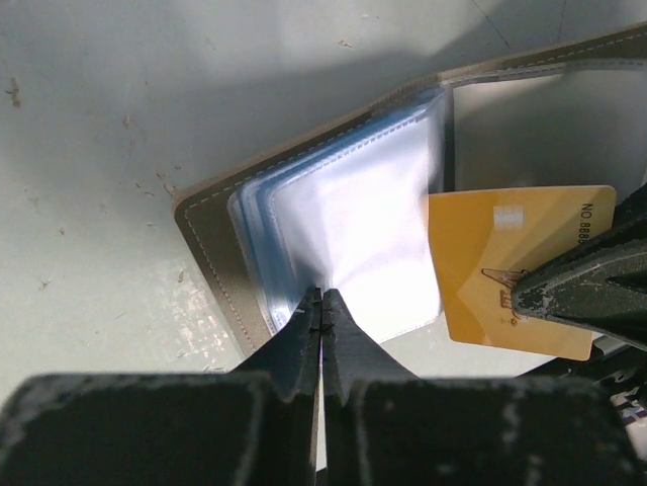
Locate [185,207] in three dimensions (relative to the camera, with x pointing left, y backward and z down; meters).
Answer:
(0.038, -0.119, -0.010)

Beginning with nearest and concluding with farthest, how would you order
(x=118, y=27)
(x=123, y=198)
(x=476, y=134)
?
(x=118, y=27)
(x=123, y=198)
(x=476, y=134)

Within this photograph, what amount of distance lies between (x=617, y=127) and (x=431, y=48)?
64 millimetres

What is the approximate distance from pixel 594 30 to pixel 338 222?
107 mm

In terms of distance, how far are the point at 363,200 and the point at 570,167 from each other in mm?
70

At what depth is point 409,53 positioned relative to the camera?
0.121m

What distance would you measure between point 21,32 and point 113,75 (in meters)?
0.017

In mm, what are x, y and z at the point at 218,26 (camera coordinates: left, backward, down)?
(24, -99, -49)

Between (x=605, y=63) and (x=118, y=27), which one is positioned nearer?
(x=118, y=27)

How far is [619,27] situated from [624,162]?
0.048 meters

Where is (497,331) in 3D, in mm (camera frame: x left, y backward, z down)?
(-67, -166, 34)

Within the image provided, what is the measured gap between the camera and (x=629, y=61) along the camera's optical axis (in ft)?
0.411

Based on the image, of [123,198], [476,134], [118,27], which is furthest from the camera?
[476,134]

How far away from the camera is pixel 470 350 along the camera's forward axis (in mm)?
229

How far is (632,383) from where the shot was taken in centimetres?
32.5

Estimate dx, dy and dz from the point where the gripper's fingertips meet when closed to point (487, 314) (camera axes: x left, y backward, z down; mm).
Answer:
(-63, -14, 8)

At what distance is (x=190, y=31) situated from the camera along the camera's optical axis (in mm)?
97

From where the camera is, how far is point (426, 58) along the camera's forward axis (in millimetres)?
124

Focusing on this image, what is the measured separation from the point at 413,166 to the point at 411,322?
0.071 metres

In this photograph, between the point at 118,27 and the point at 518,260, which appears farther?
the point at 518,260

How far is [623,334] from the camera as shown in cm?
13.5

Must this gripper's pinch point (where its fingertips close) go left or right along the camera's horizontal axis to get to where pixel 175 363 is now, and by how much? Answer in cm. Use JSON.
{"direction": "left", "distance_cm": 5.1}

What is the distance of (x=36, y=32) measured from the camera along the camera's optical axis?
87mm

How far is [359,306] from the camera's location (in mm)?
159

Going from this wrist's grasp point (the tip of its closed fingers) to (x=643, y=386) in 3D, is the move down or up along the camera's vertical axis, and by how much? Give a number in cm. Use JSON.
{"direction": "down", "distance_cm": 9.0}

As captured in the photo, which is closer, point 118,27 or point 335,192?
point 118,27

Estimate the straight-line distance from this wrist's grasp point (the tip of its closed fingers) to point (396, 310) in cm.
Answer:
3.5
